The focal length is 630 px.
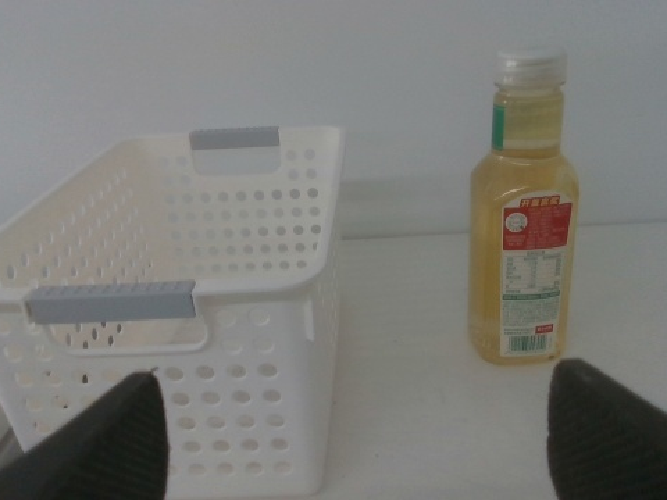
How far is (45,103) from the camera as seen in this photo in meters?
0.59

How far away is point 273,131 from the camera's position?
0.49 meters

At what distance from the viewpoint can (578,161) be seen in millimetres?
619

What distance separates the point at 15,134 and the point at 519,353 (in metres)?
0.50

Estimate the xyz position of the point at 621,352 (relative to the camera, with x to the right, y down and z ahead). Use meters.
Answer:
(0.203, 0.072, 0.444)

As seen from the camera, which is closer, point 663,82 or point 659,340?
point 659,340

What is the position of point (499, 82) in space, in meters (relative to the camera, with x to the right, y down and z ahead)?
(0.095, -0.096, 0.361)

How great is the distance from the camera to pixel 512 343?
426 mm

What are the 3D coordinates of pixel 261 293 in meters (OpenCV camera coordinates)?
(-0.030, 0.018, 0.262)

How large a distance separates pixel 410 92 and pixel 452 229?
152 mm

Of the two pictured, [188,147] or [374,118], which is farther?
[374,118]

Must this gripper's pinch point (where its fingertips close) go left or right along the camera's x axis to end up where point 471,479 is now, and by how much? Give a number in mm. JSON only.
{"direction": "right", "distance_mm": 72}

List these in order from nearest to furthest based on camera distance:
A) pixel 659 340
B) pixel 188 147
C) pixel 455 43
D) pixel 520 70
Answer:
pixel 520 70 → pixel 659 340 → pixel 188 147 → pixel 455 43

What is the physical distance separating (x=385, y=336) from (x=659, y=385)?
18.9 cm

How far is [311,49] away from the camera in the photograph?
0.56 meters

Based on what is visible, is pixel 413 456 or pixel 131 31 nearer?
pixel 413 456

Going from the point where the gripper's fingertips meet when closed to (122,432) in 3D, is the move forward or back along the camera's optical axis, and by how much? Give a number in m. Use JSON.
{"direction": "back", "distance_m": 0.022}

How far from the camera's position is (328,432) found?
393 millimetres

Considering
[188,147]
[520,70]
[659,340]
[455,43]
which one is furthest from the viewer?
[455,43]

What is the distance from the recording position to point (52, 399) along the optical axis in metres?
0.31

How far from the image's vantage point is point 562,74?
35.1 cm

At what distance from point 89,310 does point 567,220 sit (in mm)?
266

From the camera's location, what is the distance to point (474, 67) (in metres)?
0.58

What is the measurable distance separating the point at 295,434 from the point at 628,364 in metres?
0.25

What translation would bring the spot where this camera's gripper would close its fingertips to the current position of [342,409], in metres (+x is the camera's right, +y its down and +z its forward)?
(0.001, 0.074, 0.295)

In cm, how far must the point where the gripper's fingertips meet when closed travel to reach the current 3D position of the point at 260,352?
16.9

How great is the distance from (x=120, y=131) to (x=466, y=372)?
0.39 meters
